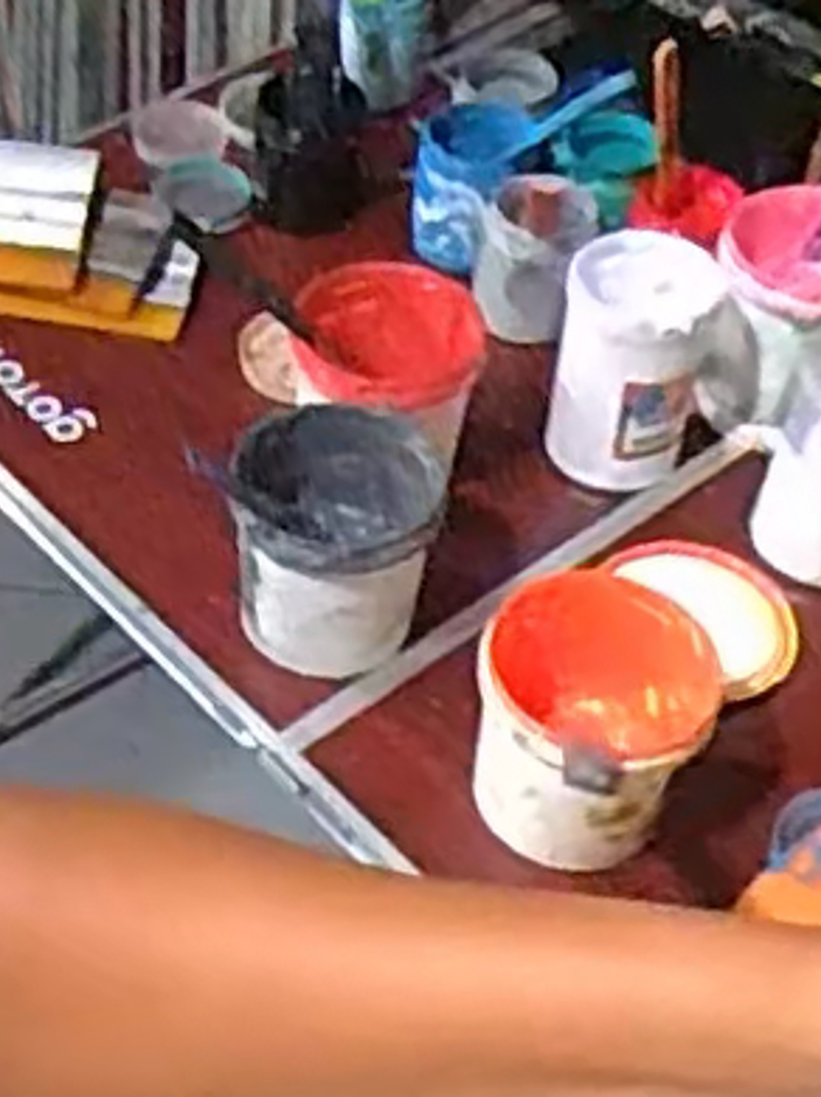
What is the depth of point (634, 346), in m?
1.10
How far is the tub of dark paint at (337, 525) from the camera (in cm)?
104.8
